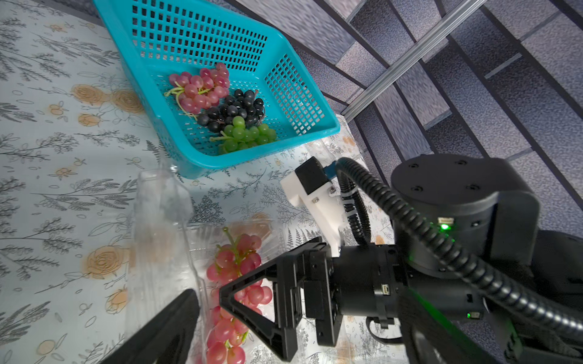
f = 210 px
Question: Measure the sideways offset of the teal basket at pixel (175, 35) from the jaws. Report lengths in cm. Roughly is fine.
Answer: It comes to 19cm left.

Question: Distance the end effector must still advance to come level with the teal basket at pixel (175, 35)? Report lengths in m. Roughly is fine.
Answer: 0.32m in the pointing direction.

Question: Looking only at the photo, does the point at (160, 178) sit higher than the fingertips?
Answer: Yes.

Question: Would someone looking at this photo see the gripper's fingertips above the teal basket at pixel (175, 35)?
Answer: No.

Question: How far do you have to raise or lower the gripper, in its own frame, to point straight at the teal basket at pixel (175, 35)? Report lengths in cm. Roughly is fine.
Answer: It's 13cm up in the gripper's frame.

